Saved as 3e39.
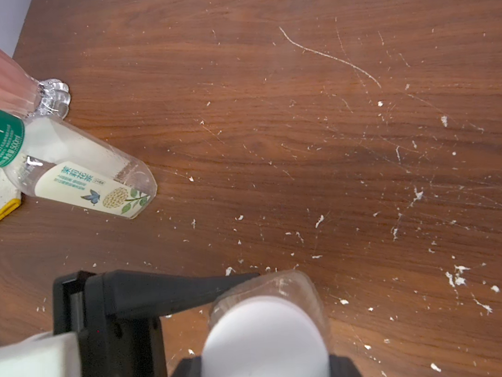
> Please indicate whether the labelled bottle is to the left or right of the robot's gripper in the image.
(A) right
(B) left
B
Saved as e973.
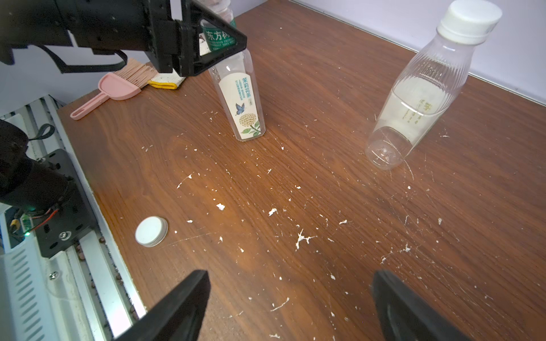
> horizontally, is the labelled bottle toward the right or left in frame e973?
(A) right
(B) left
A
